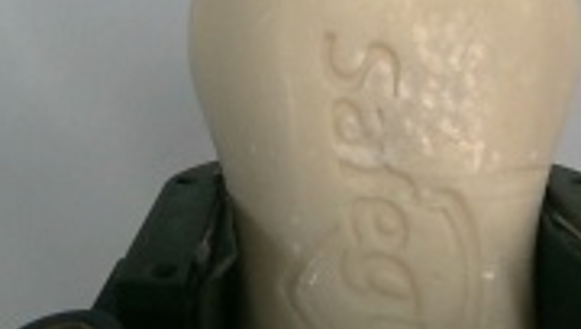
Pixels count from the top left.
is point (414, 304) further away than 18 cm from cam
Yes or no?
=> No.
is point (243, 237) further away than 17 cm from cam
Yes or no?
=> No.
is point (456, 227) further away than 20 cm from cam
Yes or no?
=> No.
